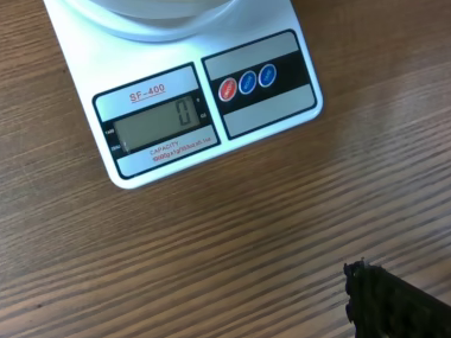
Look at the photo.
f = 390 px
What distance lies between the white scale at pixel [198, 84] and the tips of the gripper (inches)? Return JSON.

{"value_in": 7}

